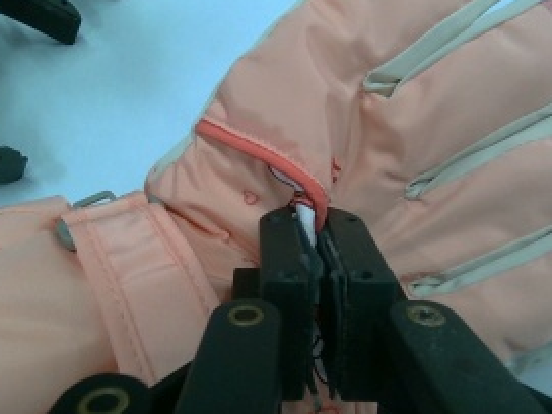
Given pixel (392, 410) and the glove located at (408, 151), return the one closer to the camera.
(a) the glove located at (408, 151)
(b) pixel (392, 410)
b
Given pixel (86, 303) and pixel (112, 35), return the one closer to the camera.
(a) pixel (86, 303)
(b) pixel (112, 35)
a
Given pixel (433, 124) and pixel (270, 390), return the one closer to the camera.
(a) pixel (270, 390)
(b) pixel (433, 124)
a
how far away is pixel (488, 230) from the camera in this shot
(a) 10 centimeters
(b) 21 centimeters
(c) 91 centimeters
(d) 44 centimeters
a
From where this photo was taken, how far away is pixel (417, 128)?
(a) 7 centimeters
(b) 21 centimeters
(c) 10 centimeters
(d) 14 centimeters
c
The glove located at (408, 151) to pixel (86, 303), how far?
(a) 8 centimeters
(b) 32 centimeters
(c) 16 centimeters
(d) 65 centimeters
a
